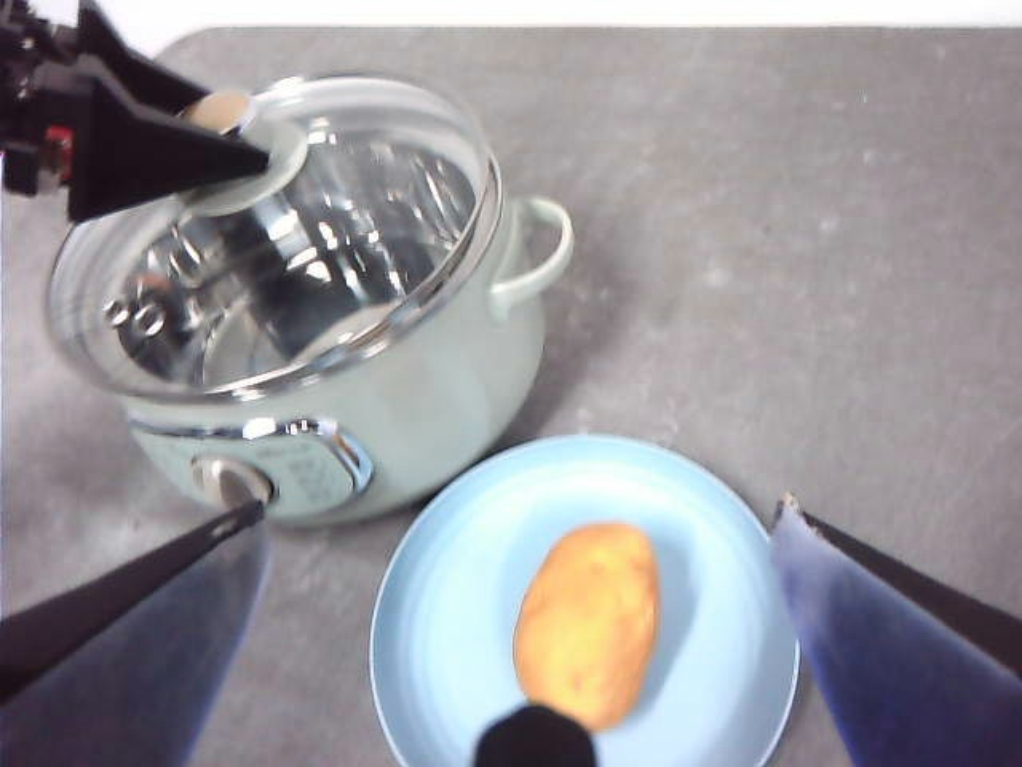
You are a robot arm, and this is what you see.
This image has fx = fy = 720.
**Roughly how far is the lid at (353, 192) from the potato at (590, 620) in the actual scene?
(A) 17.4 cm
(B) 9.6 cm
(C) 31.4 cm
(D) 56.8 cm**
(C)

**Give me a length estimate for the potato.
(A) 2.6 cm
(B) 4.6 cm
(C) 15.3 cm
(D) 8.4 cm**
(D)

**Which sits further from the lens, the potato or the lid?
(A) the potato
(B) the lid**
(B)

